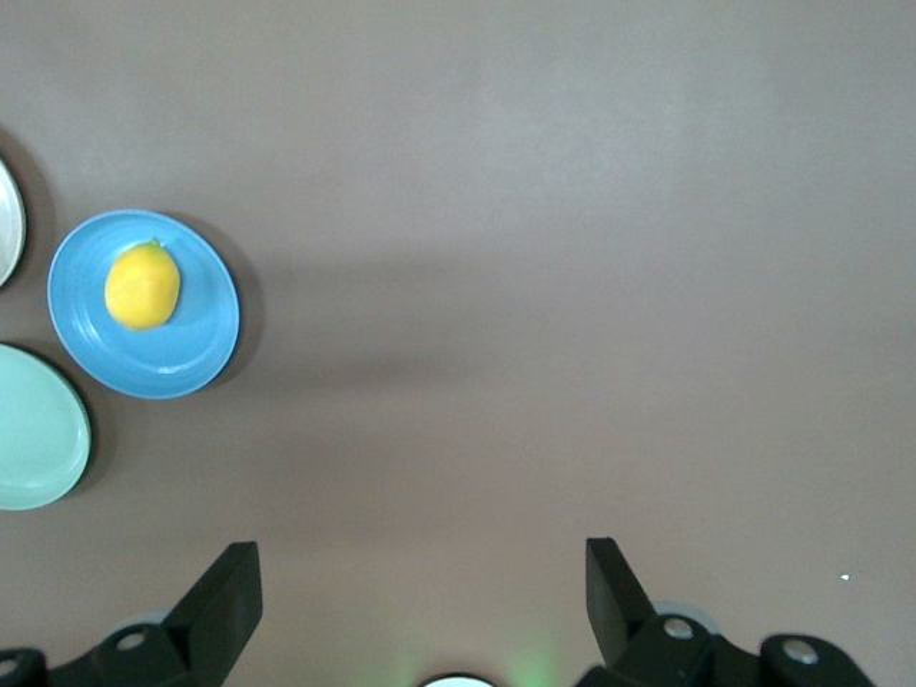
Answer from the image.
> Set the gripper width for the blue plate seen at (166, 361): how wide is it?
A: 12.9 centimeters
B: 20.1 centimeters
B: 20.1 centimeters
> Could you estimate how far the lemon seen at (145, 279) is from the camera?
A: 105.1 centimeters
B: 52.7 centimeters
B: 52.7 centimeters
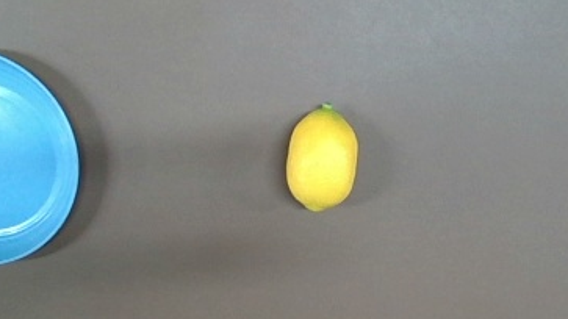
> Set the gripper width for the lemon seen at (324, 138): how wide is it?
A: 3.0 centimeters
B: 5.7 centimeters
B: 5.7 centimeters
> Could you estimate how far the lemon seen at (324, 138) is from the camera?
A: 94.3 centimeters
B: 50.7 centimeters
B: 50.7 centimeters
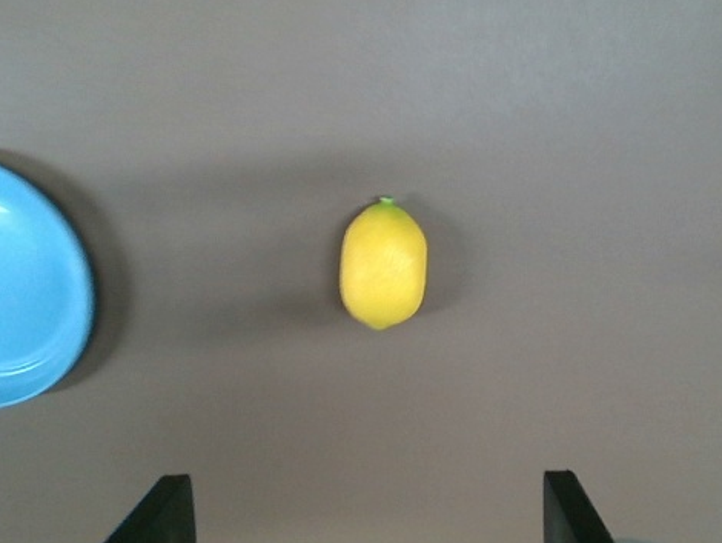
> Could you estimate how far the blue plate seen at (3, 291) is from the camera?
A: 45.3 centimeters
B: 88.9 centimeters
C: 174.5 centimeters
D: 342.6 centimeters
A: 45.3 centimeters
